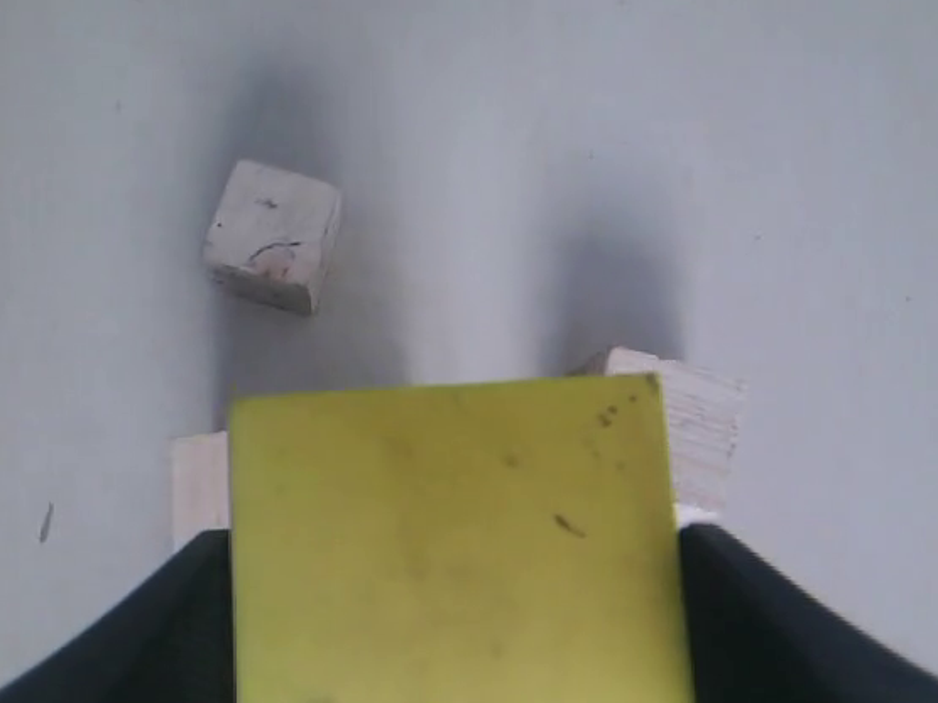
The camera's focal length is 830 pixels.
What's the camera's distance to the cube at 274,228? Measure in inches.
11.6 in
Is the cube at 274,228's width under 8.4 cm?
Yes
